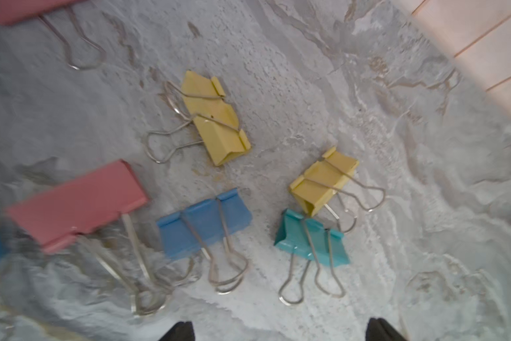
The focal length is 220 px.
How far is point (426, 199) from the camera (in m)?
0.210
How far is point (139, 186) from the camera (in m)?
0.123
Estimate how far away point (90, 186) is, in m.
0.111
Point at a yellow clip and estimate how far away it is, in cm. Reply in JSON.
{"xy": [214, 117], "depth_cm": 13.4}
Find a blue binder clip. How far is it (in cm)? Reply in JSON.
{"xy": [203, 224], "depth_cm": 12.7}
